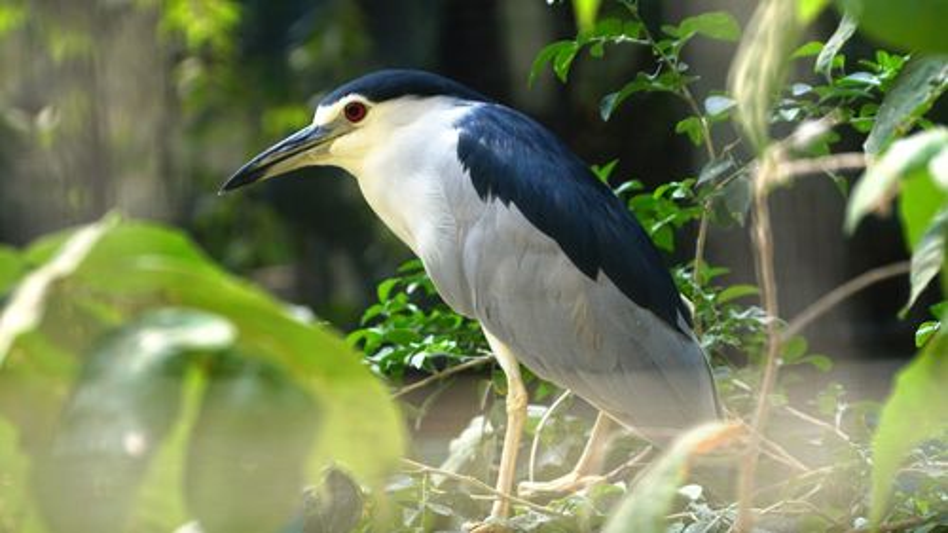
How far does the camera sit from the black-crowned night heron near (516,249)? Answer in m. About 1.7m from the camera.
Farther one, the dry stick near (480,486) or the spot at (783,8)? Probably the dry stick near (480,486).
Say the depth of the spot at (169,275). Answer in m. It's 0.9m away.
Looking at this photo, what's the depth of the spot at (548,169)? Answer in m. The depth is 1.7m.
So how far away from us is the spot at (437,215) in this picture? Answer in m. It's about 1.7m away.
